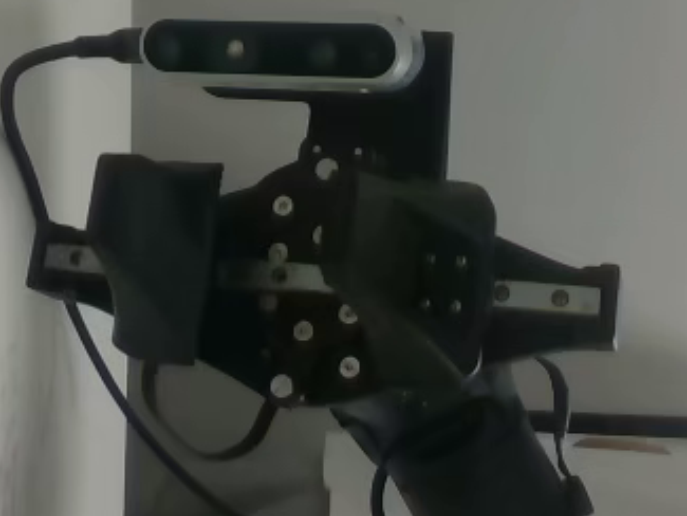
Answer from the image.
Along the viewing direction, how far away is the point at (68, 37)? 63.3 centimeters
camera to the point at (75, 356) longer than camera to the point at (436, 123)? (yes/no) yes
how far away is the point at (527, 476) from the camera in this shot 40.4 centimeters
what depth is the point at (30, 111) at 56.6 centimeters
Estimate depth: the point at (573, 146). 101.5 centimeters
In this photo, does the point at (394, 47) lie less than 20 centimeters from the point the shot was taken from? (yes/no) no
